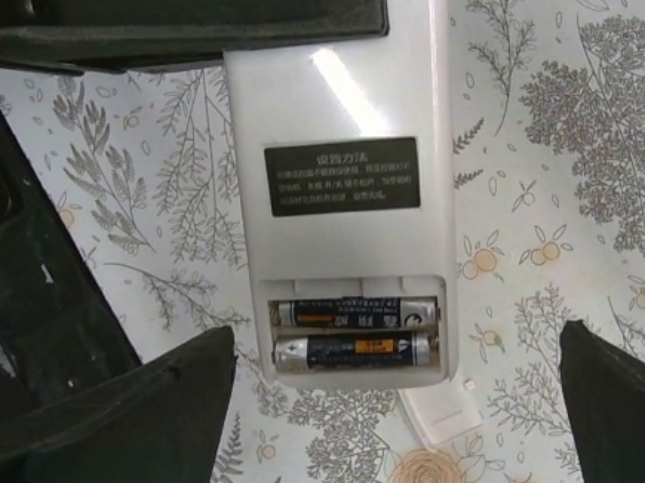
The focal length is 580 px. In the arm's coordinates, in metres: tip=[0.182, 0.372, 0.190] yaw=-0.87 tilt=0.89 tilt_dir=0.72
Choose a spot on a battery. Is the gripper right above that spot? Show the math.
Battery: at (387, 348)
Going straight down, the gripper lands at: (397, 339)
Error right in the image ≈ -0.002 m
Error up in the image ≈ -0.002 m
Image right, in the arm's axes = (cos(yaw), sin(yaw)) = (cos(-0.87), sin(-0.87)) = (0.645, -0.764)
Image up, in the arm's axes = (-sin(yaw), cos(yaw)) = (0.764, 0.645)
Move = error right × image right + error up × image up = -0.002 × (0.645, -0.764) + (-0.002) × (0.764, 0.645) = (-0.003, 0.000) m
Target = tip + move = (0.182, 0.372) + (-0.003, 0.000) = (0.179, 0.372) m
Distance to move = √((-0.003)² + 0.000²) = 0.003 m
Lined up (within 0.02 m)? 0.003 < 0.02, so yes
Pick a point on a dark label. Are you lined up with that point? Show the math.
Dark label: at (353, 177)
Going straight down, the gripper lands at: (397, 339)
Error right in the image ≈ -0.011 m
Error up in the image ≈ 0.040 m
Image right, in the arm's axes = (cos(yaw), sin(yaw)) = (cos(-0.87), sin(-0.87)) = (0.645, -0.764)
Image up, in the arm's axes = (-sin(yaw), cos(yaw)) = (0.764, 0.645)
Move = error right × image right + error up × image up = -0.011 × (0.645, -0.764) + 0.040 × (0.764, 0.645) = (0.023, 0.034) m
Target = tip + move = (0.182, 0.372) + (0.023, 0.034) = (0.205, 0.406) m
Distance to move = √(0.023² + 0.034²) = 0.041 m
Lined up (within 0.02 m)? 0.041 ≥ 0.02, so no
